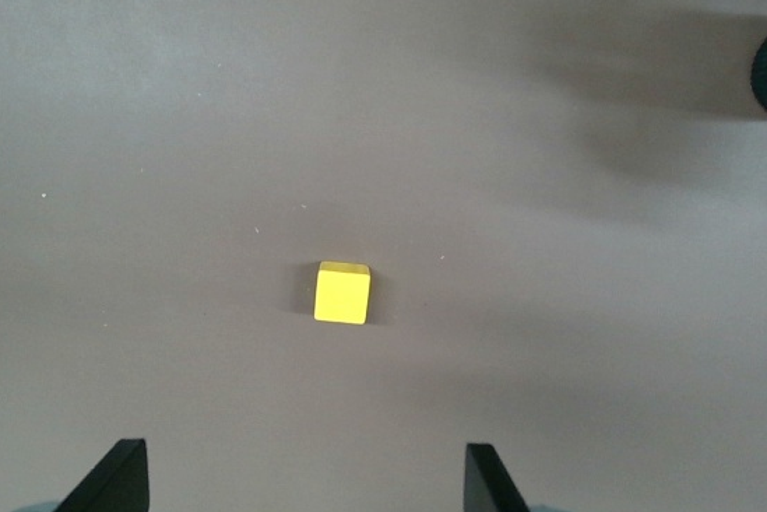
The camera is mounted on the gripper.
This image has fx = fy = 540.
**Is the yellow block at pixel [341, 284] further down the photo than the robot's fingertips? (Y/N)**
N

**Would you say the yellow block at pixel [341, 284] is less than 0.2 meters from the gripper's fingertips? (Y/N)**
N

